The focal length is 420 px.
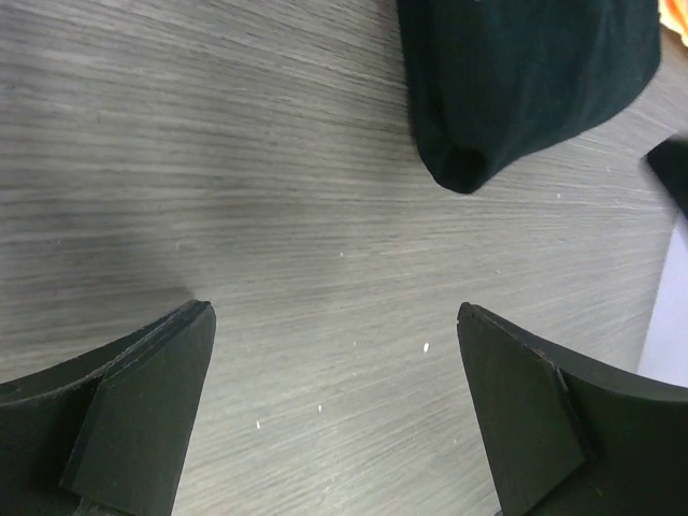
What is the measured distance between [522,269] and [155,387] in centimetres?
28.1

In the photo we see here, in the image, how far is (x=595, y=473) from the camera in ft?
0.232

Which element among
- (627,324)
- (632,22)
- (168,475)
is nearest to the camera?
(168,475)

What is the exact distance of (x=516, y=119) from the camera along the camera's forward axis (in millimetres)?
174

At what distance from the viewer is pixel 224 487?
0.182 meters

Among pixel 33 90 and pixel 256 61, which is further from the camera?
pixel 256 61

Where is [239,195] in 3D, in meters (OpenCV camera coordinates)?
(-0.040, -0.024, 0.158)

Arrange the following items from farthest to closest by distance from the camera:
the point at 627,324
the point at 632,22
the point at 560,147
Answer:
1. the point at 627,324
2. the point at 560,147
3. the point at 632,22

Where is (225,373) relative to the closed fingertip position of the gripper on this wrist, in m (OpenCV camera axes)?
(-0.045, 0.028, 0.022)

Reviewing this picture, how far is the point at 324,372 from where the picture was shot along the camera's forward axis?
20.6cm

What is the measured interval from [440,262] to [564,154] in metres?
0.156

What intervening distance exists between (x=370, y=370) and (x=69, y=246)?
15.4 cm

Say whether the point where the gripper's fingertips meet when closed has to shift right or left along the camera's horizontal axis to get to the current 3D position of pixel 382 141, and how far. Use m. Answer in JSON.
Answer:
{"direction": "right", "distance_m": 0.021}

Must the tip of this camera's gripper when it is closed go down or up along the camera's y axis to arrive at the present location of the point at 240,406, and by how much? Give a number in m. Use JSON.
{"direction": "down", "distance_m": 0.044}

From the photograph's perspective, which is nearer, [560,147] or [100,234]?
[100,234]

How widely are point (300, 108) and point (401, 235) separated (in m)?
0.086

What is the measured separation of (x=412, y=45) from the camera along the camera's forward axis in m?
0.187

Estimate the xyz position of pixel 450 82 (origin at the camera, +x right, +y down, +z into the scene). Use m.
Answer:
(0.043, -0.073, 0.172)

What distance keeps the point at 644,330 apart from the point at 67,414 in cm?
70.5

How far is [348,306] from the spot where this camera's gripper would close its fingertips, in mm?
58

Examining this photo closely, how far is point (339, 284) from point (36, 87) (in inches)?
5.22

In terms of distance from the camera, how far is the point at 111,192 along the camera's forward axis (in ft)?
0.430

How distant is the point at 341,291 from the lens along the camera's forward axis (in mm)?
202

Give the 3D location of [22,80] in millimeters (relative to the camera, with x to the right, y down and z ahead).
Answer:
(-87, -48, 112)

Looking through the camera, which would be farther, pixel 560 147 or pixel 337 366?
pixel 560 147

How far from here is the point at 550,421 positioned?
0.085 metres

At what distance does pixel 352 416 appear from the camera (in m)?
0.226
